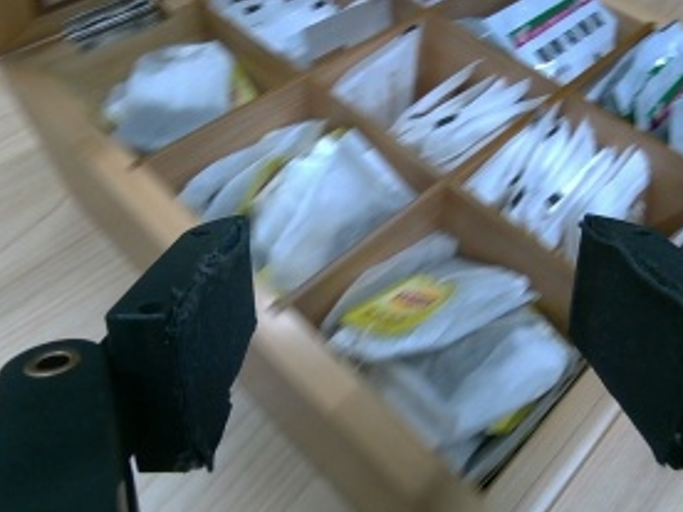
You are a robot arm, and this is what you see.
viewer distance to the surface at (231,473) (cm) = 18.9
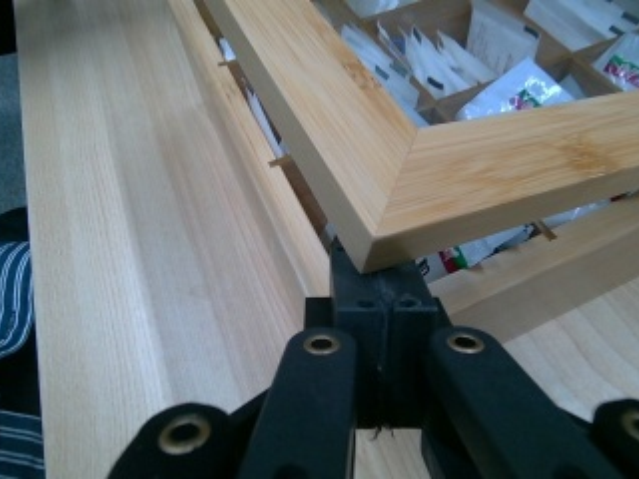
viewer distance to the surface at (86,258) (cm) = 23.2
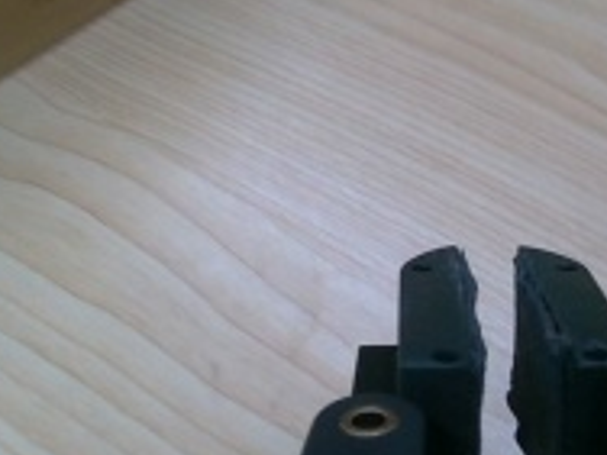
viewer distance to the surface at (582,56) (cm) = 19.8
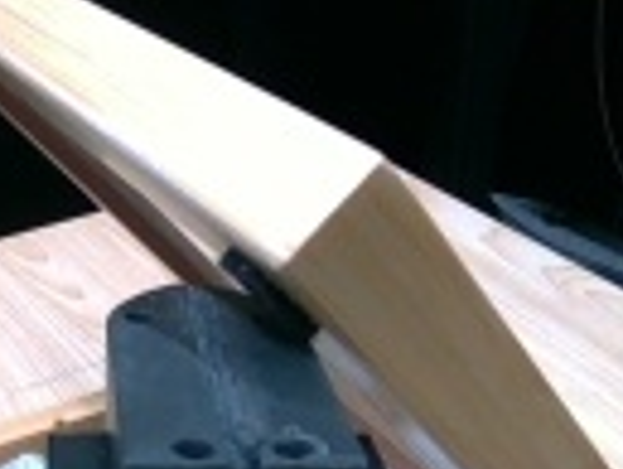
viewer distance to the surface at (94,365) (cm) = 50.3
